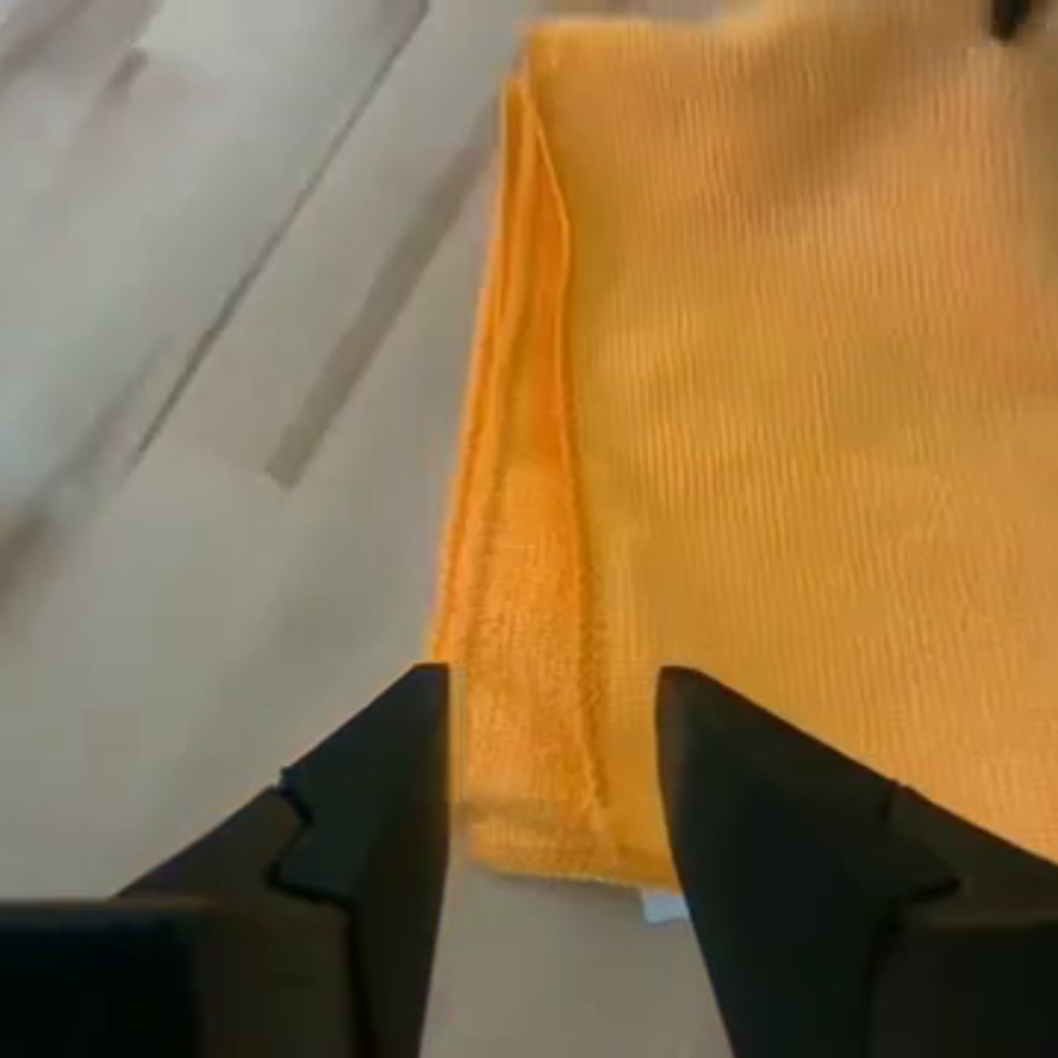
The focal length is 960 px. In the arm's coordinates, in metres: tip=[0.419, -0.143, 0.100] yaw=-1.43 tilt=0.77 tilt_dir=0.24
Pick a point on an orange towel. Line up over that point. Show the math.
Orange towel: at (850, 481)
Going straight down, the gripper lands at: (565, 812)
Gap right in the image ≈ 0.062 m
Gap up in the image ≈ 0.064 m
Image right, in the arm's axes = (cos(yaw), sin(yaw)) = (cos(-1.43), sin(-1.43)) = (0.140, -0.990)
Image up, in the arm's axes = (-sin(yaw), cos(yaw)) = (0.990, 0.140)
Move = gap right * image right + gap up * image up = 0.062 * (0.140, -0.990) + 0.064 * (0.990, 0.140) = (0.072, -0.052) m
Goal = tip + move = (0.419, -0.143) + (0.072, -0.052) = (0.491, -0.195) m
Length of the move = sqrt(0.072^2 + (-0.052)^2) = 0.089 m
Lined up to begin with (within 0.02 m)? 0.089 >= 0.02, so no
